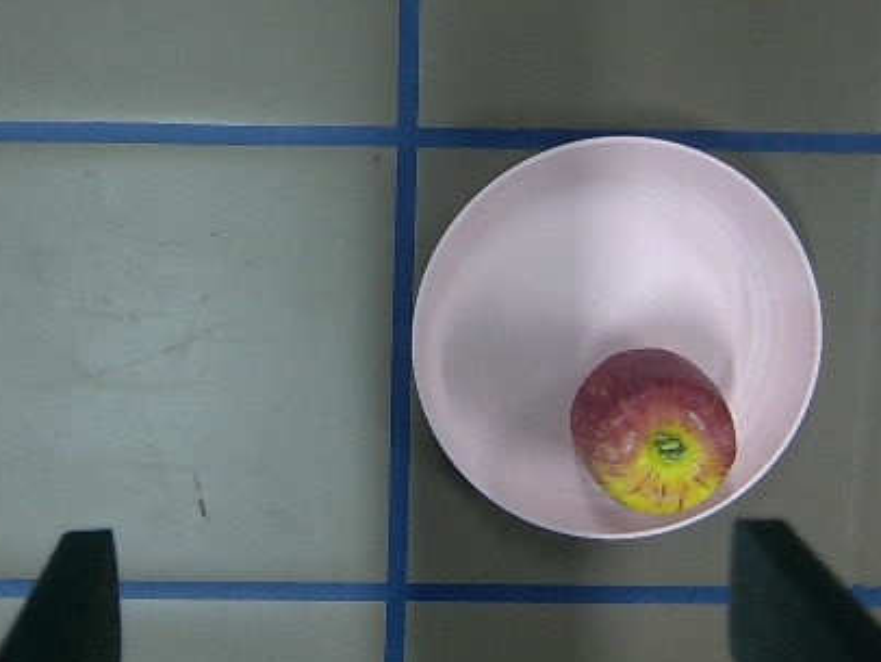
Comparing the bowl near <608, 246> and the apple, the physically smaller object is the apple.
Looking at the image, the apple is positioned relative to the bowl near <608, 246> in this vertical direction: down.
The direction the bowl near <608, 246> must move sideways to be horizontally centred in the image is left.
